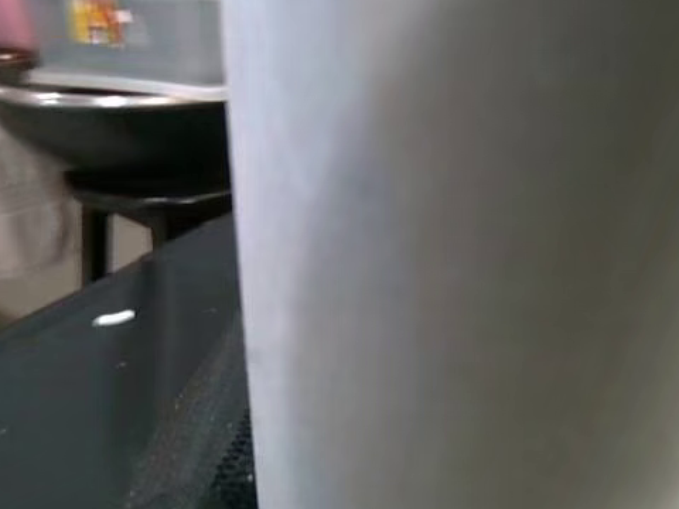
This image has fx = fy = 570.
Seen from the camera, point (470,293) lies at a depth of 47mm.
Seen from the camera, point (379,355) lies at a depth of 52mm.
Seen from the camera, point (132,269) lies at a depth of 403mm.
